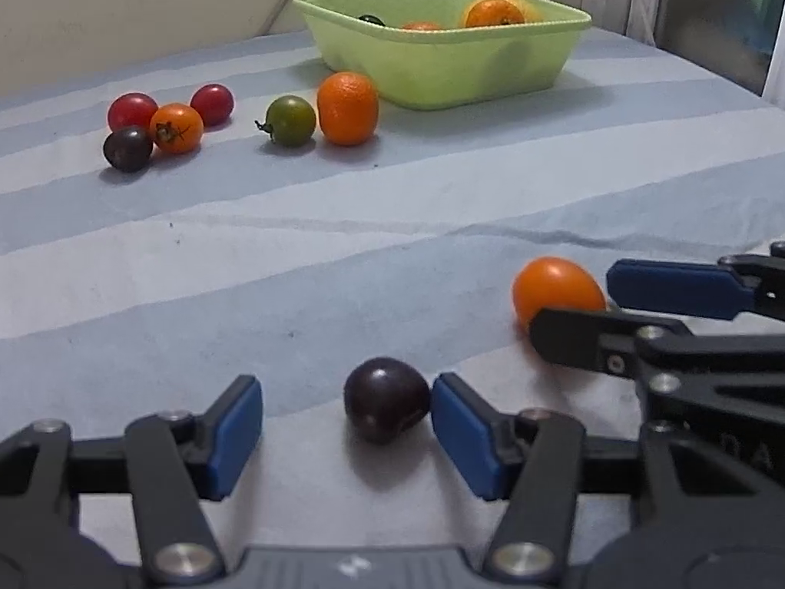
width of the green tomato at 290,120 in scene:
2.7 cm
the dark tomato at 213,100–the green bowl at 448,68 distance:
13.6 cm
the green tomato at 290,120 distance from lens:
28.7 cm
